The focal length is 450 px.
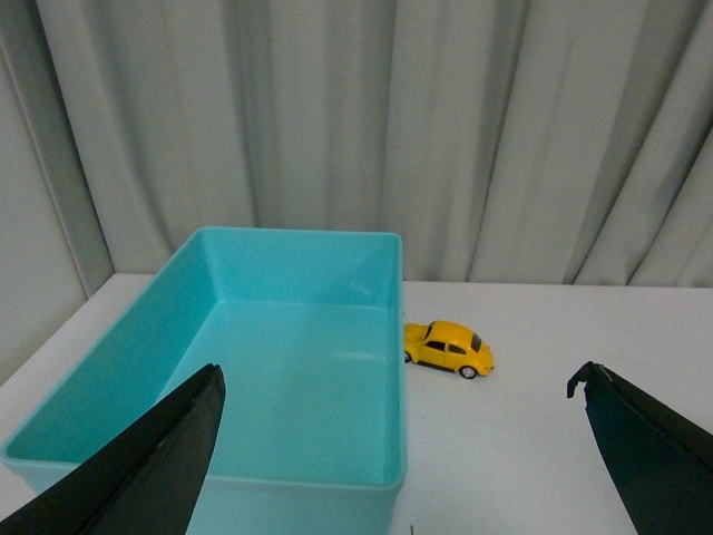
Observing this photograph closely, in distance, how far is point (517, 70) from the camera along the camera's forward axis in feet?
1.481

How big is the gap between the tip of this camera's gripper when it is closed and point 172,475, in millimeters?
50

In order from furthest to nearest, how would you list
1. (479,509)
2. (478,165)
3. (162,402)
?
1. (478,165)
2. (479,509)
3. (162,402)

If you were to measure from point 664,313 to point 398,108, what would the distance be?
0.428 m

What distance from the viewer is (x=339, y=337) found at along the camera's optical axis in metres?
0.512

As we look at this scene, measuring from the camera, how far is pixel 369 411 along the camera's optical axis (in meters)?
0.417

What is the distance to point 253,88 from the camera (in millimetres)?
494

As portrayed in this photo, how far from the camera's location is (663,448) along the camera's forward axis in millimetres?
77

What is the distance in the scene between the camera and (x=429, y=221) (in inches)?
22.49

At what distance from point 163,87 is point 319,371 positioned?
0.357 m

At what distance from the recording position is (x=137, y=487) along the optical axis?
0.222 ft

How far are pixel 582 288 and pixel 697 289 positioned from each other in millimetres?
162

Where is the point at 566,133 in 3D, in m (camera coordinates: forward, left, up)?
(0.485, -0.231, 0.155)

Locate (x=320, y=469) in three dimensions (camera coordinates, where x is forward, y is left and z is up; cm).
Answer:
(36.7, 3.0, -16.2)

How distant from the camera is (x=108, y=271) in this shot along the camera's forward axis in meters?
0.621

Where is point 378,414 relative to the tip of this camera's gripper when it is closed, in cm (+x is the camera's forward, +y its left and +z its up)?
(31.3, -1.2, -10.9)

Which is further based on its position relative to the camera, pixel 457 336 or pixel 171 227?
pixel 171 227

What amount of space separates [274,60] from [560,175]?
346 millimetres

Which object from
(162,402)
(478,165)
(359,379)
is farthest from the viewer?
(478,165)

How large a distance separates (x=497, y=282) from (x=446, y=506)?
349mm

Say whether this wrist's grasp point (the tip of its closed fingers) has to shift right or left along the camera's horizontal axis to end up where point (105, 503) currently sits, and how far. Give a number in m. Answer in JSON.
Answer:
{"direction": "left", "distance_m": 0.044}

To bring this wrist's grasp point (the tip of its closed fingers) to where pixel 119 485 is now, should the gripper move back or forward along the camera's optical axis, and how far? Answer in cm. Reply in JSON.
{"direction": "back", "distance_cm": 3.7}

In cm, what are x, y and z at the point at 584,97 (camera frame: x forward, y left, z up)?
(46.3, -24.0, 18.5)

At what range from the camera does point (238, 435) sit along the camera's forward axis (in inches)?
15.56

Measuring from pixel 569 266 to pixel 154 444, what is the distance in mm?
625

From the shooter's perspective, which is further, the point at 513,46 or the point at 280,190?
the point at 280,190

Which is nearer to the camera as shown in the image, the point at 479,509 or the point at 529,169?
the point at 479,509
